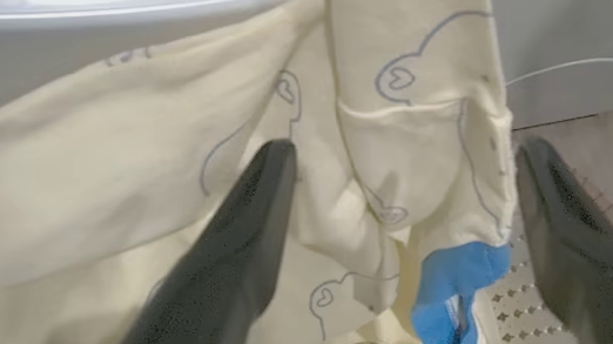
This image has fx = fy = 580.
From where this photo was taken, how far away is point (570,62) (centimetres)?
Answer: 30.2
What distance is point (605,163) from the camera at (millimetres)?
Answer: 448
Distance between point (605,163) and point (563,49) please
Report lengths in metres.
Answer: 0.208
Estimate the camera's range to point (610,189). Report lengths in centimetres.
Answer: 44.2
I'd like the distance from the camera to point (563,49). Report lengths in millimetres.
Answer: 281
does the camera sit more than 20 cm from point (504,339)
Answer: Yes
